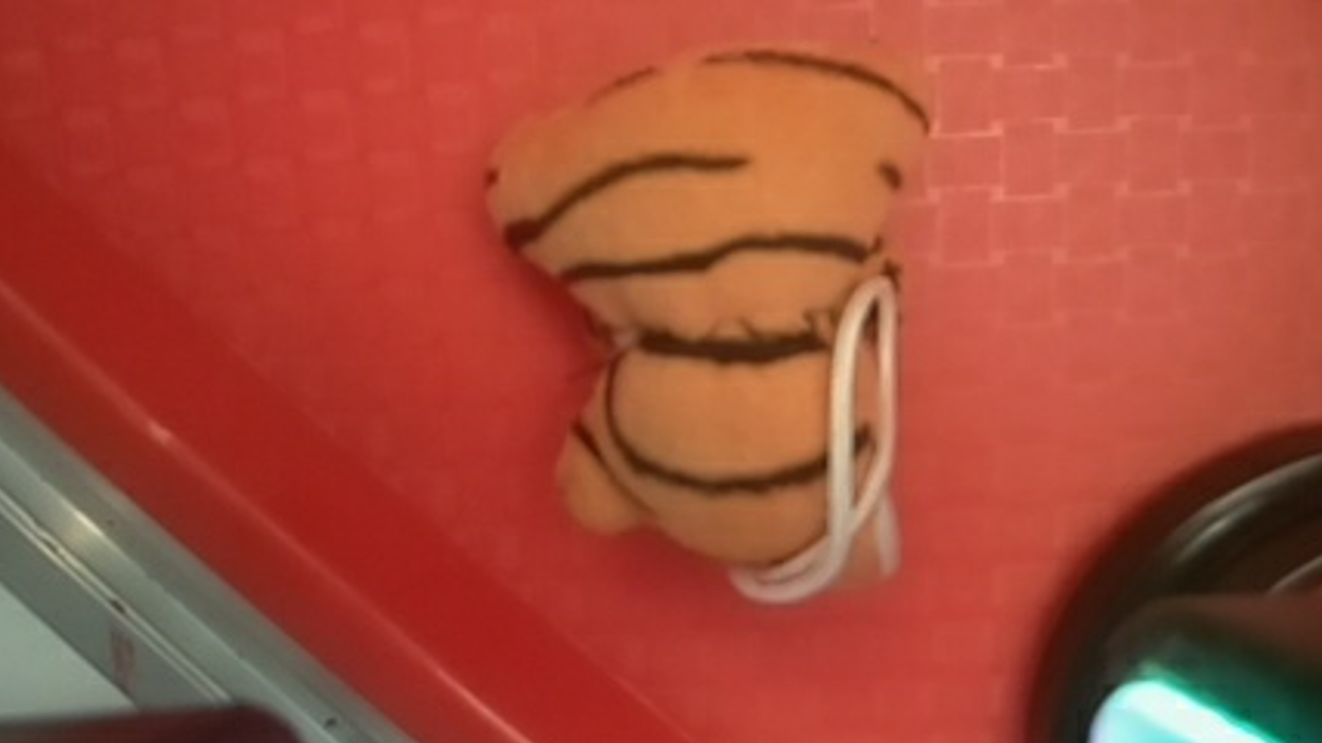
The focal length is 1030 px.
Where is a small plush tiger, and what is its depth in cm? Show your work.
Position in the image: (707, 202)
Edge pixels: (679, 543), (714, 52)
Span in the image = sqrt((714 - 679)^2 + (543 - 52)^2) = 492 px
Physical span: about 5.1 cm
Distance = focal length * physical span / span in the image = 1030 * 5.1 / 492 = 10.7 cm
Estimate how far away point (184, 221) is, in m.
0.131
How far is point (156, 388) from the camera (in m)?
0.125
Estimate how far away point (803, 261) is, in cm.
10.2
